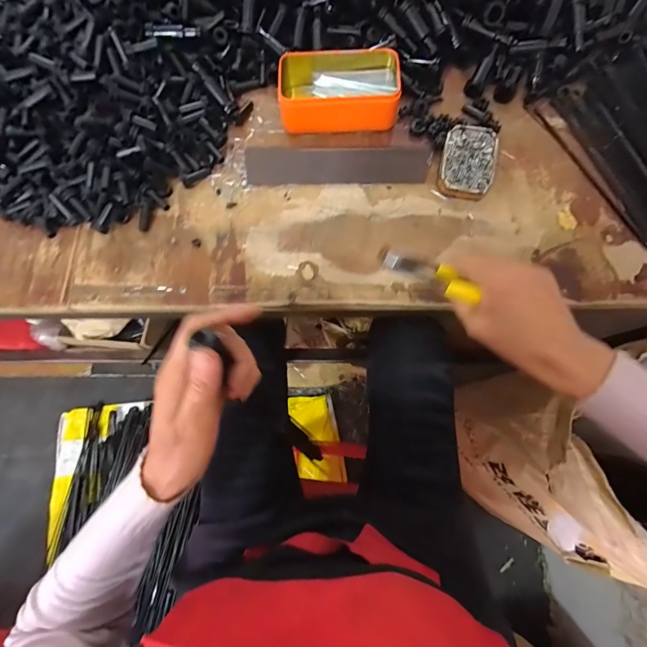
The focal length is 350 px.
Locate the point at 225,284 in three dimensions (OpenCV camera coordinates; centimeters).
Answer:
(-11.5, -4.6, 41.0)

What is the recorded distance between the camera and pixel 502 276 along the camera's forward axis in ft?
0.965

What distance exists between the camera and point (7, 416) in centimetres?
111.0

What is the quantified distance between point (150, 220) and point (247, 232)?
119 millimetres

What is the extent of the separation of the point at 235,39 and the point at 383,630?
0.642 meters

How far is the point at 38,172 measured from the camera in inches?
16.54

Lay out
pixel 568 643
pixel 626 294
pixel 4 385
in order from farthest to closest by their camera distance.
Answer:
pixel 4 385 > pixel 568 643 > pixel 626 294

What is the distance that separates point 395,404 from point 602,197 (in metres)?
0.351

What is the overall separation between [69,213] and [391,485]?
0.531 m

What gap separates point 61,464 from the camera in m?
1.042

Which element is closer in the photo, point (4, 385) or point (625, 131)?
point (625, 131)

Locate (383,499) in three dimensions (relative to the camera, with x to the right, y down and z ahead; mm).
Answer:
(82, 241, 478)

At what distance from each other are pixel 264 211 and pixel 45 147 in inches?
10.68

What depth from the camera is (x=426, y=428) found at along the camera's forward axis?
0.465 metres

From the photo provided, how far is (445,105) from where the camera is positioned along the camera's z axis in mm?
450

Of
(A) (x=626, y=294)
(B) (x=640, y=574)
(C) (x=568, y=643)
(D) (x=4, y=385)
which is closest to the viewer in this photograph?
(A) (x=626, y=294)

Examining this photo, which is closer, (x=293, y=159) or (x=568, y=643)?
(x=293, y=159)

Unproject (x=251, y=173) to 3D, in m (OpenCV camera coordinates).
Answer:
(-0.088, -0.184, 0.430)

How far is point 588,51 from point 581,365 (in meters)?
0.426

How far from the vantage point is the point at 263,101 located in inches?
18.17

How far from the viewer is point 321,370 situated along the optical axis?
1.078 m

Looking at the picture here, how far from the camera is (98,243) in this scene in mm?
423

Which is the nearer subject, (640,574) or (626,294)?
(626,294)
